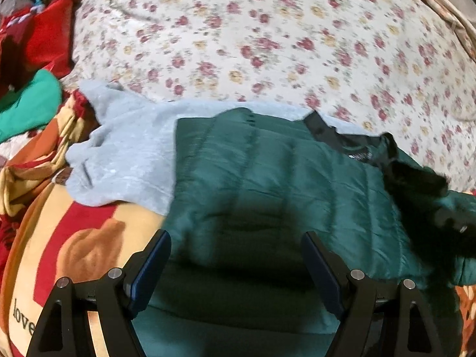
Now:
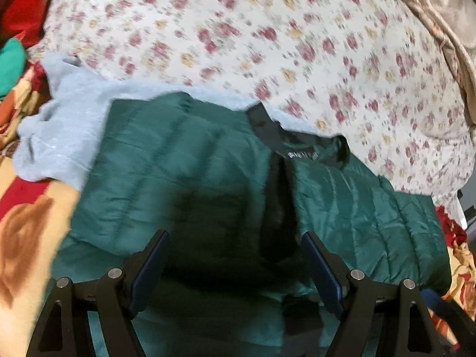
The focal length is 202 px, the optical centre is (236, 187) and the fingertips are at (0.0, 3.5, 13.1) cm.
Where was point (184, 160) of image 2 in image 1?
[271, 171]
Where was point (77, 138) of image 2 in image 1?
[143, 159]
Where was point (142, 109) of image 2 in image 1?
[213, 126]
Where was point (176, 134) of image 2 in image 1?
[255, 147]
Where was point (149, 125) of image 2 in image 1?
[226, 141]
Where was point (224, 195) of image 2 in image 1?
[313, 198]
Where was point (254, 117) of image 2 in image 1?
[312, 125]
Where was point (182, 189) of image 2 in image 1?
[273, 198]
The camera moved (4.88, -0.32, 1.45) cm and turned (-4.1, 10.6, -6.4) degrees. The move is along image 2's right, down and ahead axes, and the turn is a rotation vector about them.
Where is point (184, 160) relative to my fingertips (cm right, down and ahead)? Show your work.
In image 1: (271, 171)
Lens distortion: small
Corrected for the turn = (271, 171) rotated by (4.1, -10.6, 6.4) degrees = (236, 159)
Disparity in x = 236 - 184 = 52 px
Pixels from centre = 236 - 236 = 0 px
Depth = (focal length * move right - pixels from centre * move ahead) / disparity = (202 * 4.88 - 0 * 1.45) / 52 = (985.76 - 0) / 52 = 985.76 / 52 = 19.0 cm
Right of the camera = (x - centre x) * depth / focal length = (184 - 236) * 19.0 / 202 = -4.9 cm
Down from the camera = (y - centre y) * depth / focal length = (160 - 187) * 19.0 / 202 = -2.5 cm
From the fingertips = (right, down, depth) - fingertips = (-4.9, -2.5, 19.0) - (0.0, 3.5, 13.1) = (-4.9, -6.0, 5.9) cm
Between the fingers? no
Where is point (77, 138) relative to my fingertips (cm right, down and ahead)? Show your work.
In image 1: (143, 159)
Lens distortion: too large to triangulate
Depth by eye ~ 18.5 cm
Right of the camera ~ -19.3 cm
Down from the camera ~ -6.0 cm
From the fingertips = (right, down, depth) - fingertips = (-19.3, -6.0, 18.5) - (0.0, 3.5, 13.1) = (-19.3, -9.5, 5.4) cm
Between the fingers? no
